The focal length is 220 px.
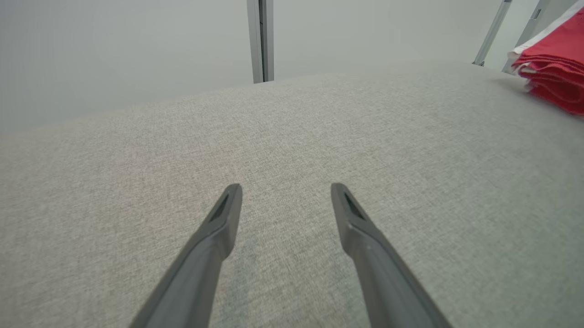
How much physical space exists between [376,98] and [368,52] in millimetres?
572

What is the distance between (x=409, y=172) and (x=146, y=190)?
0.627 ft

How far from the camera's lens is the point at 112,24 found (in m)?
0.416

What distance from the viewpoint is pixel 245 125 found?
0.712ft

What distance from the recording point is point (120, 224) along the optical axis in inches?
5.10

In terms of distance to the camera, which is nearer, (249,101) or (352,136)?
(352,136)

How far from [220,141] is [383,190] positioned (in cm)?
13.9

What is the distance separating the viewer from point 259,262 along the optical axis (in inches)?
4.52

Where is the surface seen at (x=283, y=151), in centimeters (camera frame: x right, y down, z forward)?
(-0.6, -1.9, 18.4)

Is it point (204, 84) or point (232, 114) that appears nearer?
point (232, 114)

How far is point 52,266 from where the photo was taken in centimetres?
11.0

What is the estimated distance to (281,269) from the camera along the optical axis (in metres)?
0.113

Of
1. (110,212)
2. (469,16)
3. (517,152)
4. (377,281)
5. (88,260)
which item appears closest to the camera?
(377,281)

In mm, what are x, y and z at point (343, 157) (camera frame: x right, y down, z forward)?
(42, -13, 180)

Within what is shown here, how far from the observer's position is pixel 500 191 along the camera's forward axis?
16.1 cm

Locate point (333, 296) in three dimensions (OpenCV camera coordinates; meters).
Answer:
(0.020, 0.059, 0.105)

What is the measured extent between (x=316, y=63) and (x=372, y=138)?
56.8 centimetres

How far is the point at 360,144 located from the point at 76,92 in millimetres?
600

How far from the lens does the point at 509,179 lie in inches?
6.71

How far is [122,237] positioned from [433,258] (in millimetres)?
174

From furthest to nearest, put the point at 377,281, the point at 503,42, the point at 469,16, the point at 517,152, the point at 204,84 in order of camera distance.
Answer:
the point at 503,42
the point at 469,16
the point at 204,84
the point at 517,152
the point at 377,281

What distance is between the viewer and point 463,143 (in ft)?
0.665

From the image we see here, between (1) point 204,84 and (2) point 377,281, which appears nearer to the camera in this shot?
(2) point 377,281
